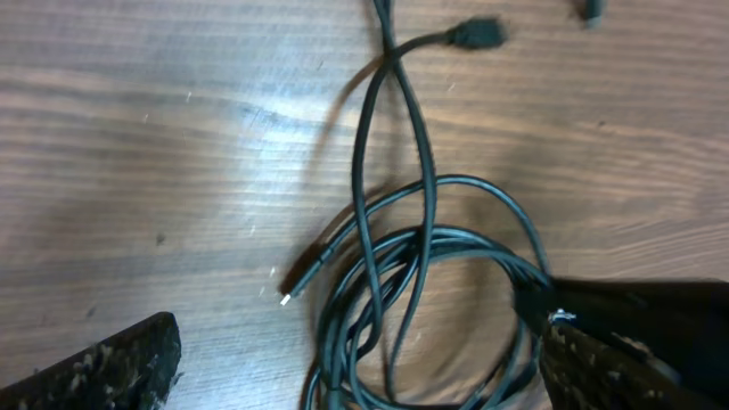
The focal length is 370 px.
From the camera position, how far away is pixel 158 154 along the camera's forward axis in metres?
0.156

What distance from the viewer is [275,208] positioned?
0.178 m

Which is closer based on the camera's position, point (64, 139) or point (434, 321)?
point (64, 139)

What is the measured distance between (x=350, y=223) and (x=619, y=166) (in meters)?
0.216

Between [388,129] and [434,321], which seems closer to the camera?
[388,129]

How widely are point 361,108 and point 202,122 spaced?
0.076 metres

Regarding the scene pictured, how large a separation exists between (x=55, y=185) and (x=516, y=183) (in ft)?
0.777

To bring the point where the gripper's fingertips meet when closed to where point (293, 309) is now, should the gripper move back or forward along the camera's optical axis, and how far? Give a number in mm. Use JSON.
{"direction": "forward", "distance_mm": 93}

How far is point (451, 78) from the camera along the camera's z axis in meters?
0.207

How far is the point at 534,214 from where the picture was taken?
0.245 m

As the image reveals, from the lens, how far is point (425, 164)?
0.649 ft

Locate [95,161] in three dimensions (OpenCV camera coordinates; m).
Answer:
(-0.109, -0.018, 0.148)

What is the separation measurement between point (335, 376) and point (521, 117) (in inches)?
7.36

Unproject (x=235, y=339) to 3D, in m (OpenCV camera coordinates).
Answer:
(-0.063, 0.065, 0.178)

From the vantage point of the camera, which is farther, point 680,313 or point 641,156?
point 641,156

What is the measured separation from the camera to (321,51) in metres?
0.177

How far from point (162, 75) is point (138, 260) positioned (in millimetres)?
79

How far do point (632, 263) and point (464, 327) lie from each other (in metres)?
0.167

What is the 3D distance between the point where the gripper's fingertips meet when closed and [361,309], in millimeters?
108

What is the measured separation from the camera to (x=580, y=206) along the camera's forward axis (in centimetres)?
26.2

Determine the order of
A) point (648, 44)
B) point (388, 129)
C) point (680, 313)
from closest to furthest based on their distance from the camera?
point (680, 313), point (388, 129), point (648, 44)

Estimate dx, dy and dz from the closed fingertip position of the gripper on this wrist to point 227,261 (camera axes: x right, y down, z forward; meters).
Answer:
(-0.064, -0.008, 0.077)

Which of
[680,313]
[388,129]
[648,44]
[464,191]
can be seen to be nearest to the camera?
[680,313]

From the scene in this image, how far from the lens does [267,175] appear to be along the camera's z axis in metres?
0.175

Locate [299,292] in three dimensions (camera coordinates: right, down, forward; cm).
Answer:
(-3.3, 4.3, 18.5)

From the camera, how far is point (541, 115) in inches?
9.32

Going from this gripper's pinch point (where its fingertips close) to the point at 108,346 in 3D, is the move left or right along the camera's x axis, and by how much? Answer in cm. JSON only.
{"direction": "left", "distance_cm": 5.0}
